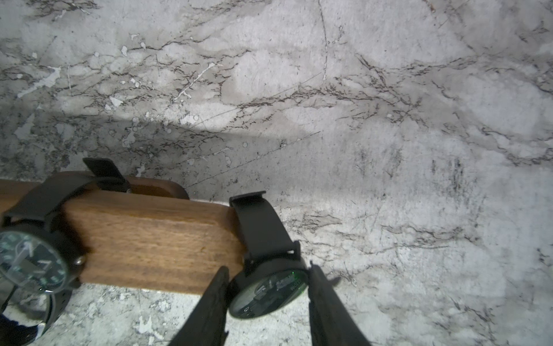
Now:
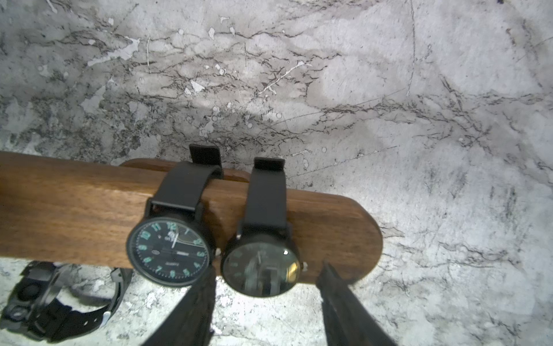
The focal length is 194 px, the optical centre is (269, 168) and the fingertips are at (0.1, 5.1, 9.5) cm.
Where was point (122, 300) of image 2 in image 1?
[64, 312]
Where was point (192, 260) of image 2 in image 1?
[55, 267]
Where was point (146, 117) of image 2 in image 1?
[73, 136]
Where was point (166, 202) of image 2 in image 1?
[21, 214]
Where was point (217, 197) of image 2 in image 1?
[74, 206]
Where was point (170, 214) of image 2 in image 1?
[24, 225]
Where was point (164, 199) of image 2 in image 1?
[21, 210]
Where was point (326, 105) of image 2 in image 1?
[242, 100]
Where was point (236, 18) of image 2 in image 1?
[145, 33]
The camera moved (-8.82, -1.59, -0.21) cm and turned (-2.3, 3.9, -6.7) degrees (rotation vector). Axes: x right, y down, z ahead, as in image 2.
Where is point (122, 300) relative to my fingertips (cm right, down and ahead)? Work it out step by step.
Match in image 1: (64, 312)
Lens distortion: small
With the camera's turn undone = (64, 312) rotated by (2.3, -3.9, 6.7) degrees = (24, 285)
Disparity in x = 24 − 122 = -98 px
Pixels from centre = 24 − 269 = -245 px
Depth = (focal length × move right − pixels from centre × move ahead) / disparity = (194 × (-8.82) − (-245) × (-0.21)) / (-98) = (-1711.08 − 51.45) / (-98) = -1762.53 / (-98) = 18.0 cm
Right of the camera ≈ -13.7 cm
Down from the camera ≈ 11.5 cm
Offset = (right, down, depth) − fingertips = (-13.7, 11.5, 18.0) − (0.1, 5.1, 9.5) = (-13.8, 6.4, 8.5) cm
Between the fingers? no
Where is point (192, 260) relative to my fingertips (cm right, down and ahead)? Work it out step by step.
Match in image 1: (55, 267)
Lens distortion: small
With the camera's turn undone = (55, 267) rotated by (2.3, -3.9, 6.7) degrees = (17, 237)
Disparity in x = 17 − 192 = -175 px
Pixels from centre = 17 − 269 = -252 px
Depth = (focal length × move right − pixels from centre × move ahead) / disparity = (194 × (-8.82) − (-252) × (-0.21)) / (-175) = (-1711.08 − 52.92) / (-175) = -1764 / (-175) = 10.1 cm
Right of the camera ≈ -4.0 cm
Down from the camera ≈ 4.5 cm
Offset = (right, down, depth) − fingertips = (-4.0, 4.5, 10.1) − (0.1, 5.1, 9.5) = (-4.1, -0.6, 0.6) cm
Between the fingers? maybe
